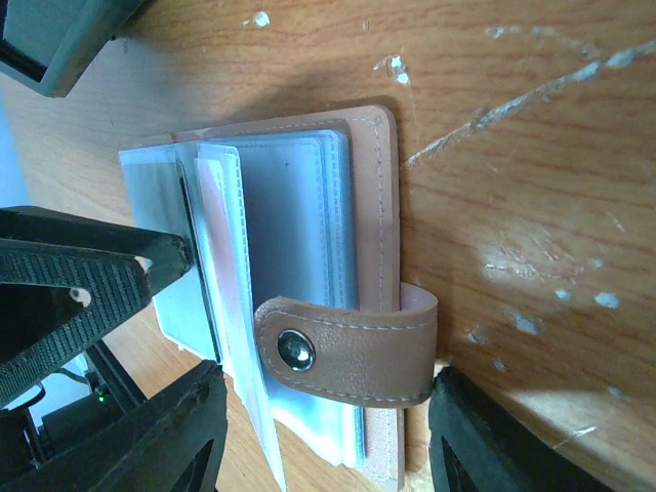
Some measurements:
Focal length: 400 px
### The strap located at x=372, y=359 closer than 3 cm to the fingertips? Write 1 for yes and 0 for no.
1

